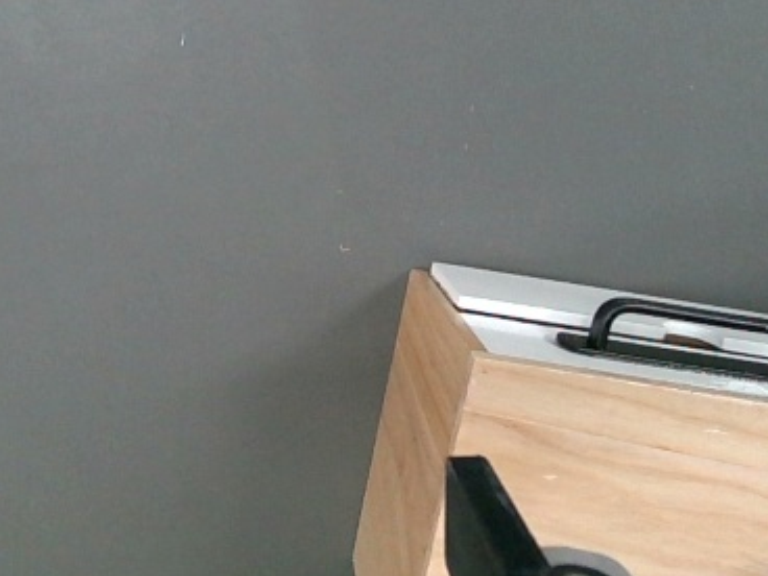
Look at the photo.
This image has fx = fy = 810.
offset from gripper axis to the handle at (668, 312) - 271 millimeters right and 37 millimeters down.
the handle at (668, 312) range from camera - 521 millimeters.
